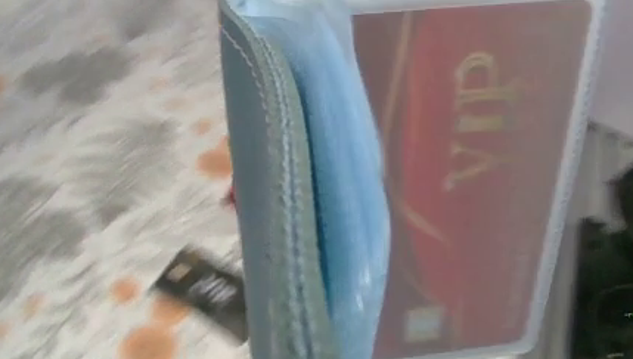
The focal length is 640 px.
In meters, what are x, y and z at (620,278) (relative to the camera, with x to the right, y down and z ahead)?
(0.277, 0.090, 0.584)

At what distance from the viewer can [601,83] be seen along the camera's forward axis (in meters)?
0.831

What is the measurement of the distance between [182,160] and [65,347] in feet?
0.733

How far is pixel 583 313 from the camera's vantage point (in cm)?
59.3

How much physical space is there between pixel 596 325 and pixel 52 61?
0.602 m

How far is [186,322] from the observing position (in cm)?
48.7

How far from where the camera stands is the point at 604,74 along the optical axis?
32.38 inches

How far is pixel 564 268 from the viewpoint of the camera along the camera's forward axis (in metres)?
0.640

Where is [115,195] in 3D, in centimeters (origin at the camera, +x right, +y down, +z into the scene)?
(-17.8, 1.4, 56.1)

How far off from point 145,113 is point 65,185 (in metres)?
0.130

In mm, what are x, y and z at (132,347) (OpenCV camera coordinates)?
(-134, 122, 461)

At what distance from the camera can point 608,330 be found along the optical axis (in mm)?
578

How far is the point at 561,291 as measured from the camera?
0.617m

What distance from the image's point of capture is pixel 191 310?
49.7 centimetres

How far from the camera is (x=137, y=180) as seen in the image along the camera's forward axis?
0.582 meters
